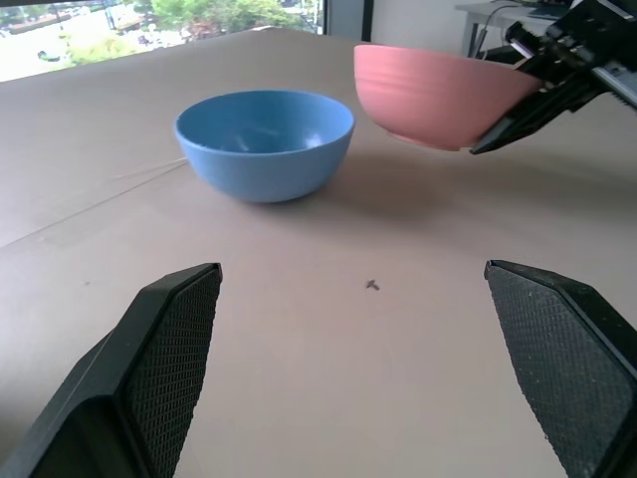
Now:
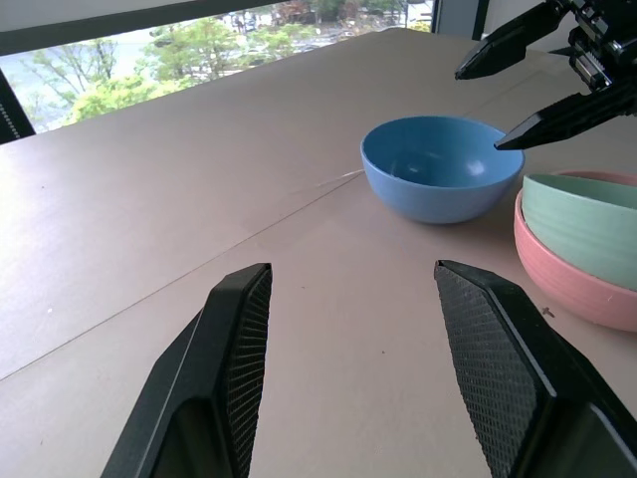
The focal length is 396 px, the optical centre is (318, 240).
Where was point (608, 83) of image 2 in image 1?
moved
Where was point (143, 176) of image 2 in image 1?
out of view
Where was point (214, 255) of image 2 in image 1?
[9, 257]
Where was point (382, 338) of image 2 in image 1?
hidden
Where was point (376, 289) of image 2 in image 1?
hidden
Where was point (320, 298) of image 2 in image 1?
[127, 291]
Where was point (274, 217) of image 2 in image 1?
[95, 210]
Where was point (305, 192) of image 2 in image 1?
[138, 181]
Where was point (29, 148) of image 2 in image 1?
out of view
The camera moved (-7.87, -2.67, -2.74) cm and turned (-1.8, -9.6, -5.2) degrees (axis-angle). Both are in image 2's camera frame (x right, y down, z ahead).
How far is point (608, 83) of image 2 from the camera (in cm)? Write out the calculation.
In image 1: it moved, so can't triangulate
Estimated depth ≈ 23.1 cm
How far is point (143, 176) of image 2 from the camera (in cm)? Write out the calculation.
In image 1: out of view, so can't triangulate
Estimated depth ≈ 42.8 cm
